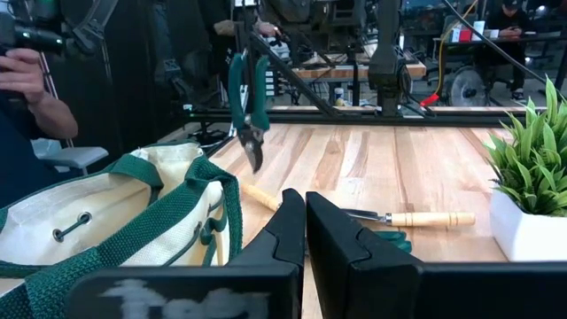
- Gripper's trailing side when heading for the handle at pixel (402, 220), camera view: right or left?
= left
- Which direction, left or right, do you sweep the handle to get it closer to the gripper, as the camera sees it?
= left
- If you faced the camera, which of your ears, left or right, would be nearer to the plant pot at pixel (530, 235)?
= left
